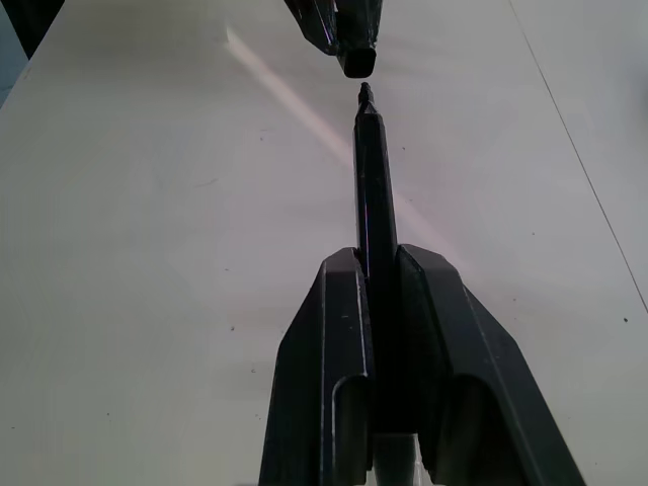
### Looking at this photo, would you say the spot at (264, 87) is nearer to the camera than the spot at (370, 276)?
No

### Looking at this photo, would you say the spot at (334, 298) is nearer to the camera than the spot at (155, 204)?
Yes

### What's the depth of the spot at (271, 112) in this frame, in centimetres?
26.9

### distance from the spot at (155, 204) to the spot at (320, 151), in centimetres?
10.8

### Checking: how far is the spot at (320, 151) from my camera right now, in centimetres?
26.1

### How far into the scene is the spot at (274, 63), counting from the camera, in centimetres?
29.6

